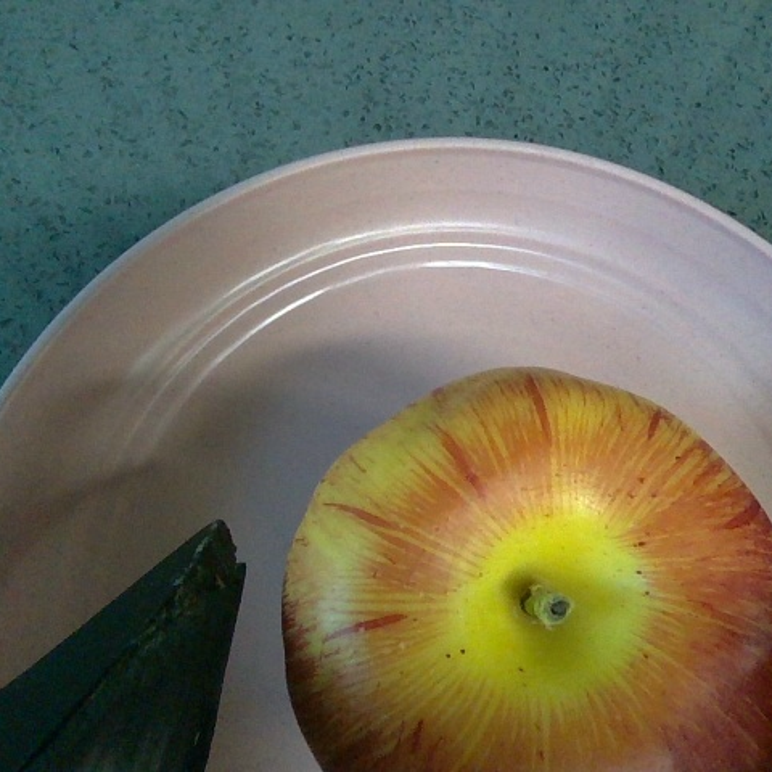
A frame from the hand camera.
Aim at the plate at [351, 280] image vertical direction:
up
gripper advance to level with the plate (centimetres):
6.8
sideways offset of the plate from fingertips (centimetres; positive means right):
-2.9
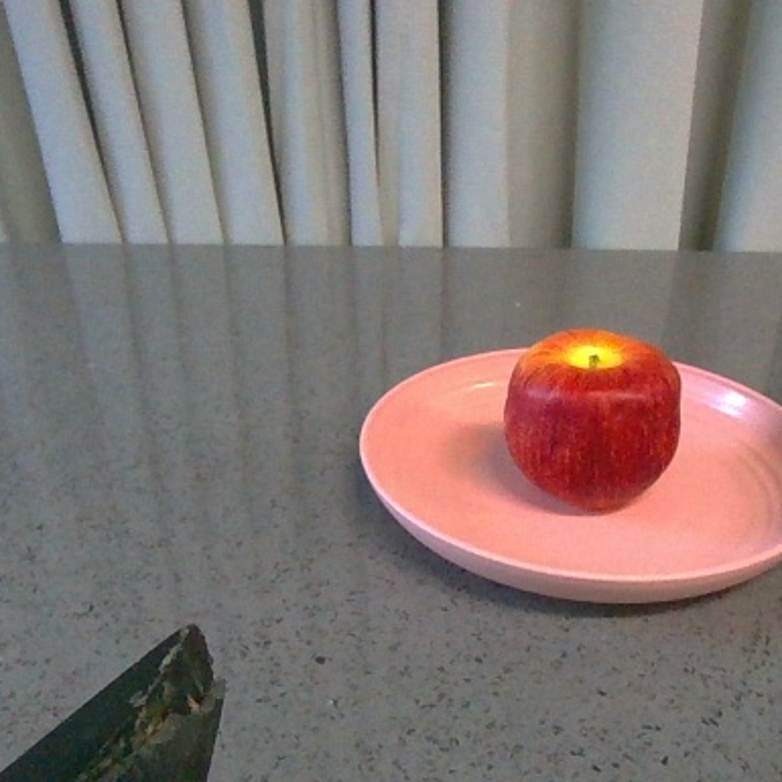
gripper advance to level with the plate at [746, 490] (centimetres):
21.8
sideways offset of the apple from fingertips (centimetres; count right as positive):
+4.0
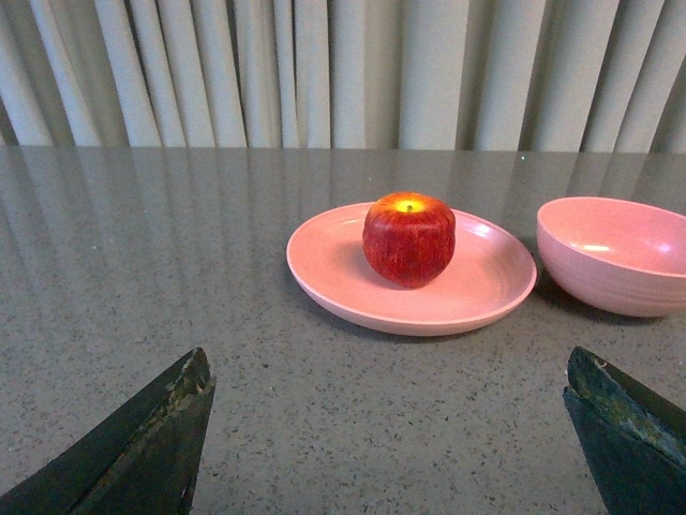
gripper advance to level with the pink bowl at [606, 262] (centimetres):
15.5
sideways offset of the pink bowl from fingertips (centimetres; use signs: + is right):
+15.8
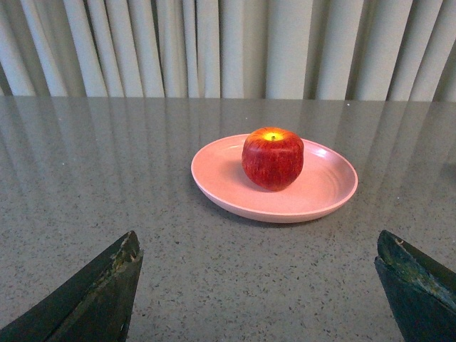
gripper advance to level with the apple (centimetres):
19.8
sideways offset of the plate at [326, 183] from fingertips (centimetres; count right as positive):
+11.3
